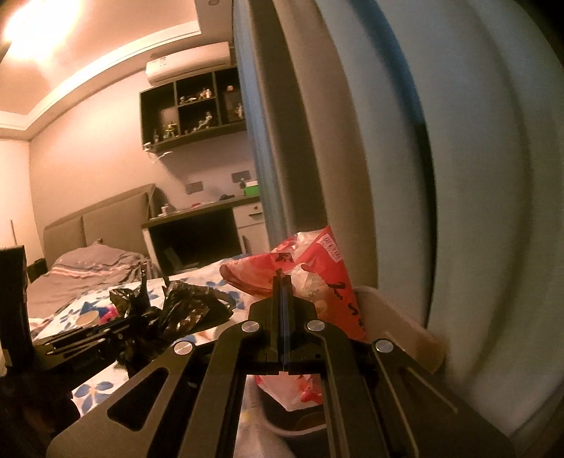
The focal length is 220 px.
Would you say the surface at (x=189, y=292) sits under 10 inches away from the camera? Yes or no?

yes

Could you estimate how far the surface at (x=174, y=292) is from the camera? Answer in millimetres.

The surface at (x=174, y=292) sits about 190 millimetres away.

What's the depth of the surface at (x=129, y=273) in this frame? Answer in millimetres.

Looks like 1238 millimetres.

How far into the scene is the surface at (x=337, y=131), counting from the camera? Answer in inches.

That's 13.0 inches.

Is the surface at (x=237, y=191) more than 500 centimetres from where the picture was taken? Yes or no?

no

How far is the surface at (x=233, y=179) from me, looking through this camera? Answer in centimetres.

It's roughly 198.3 centimetres from the lens.

